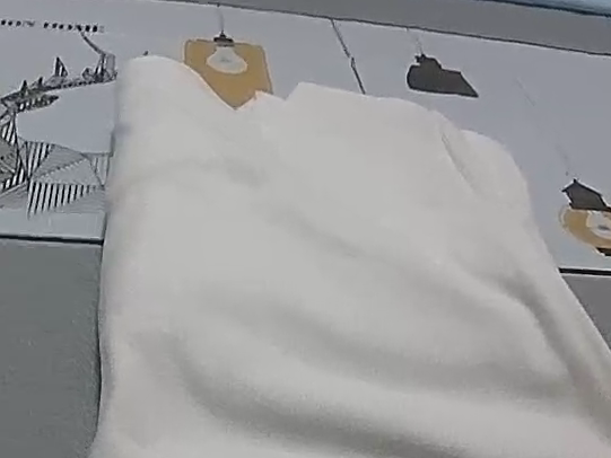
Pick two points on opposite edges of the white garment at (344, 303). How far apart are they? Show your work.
Real size ≈ 21.4 cm
Edges: (100, 283), (595, 324)
Size in the image = √((595 − 100)² + (324 − 283)²) = 497 px
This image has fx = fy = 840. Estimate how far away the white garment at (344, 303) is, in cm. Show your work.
Distance from the camera = focal length × real size ÷ size in the image = 840 × 21.4 ÷ 497 = 36.2 cm
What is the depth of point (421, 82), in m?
0.616
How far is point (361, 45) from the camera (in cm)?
65.1
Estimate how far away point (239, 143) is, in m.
0.414
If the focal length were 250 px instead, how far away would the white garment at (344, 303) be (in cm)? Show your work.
Distance from the camera = focal length × real size ÷ size in the image = 250 × 21.4 ÷ 497 = 10.8 cm
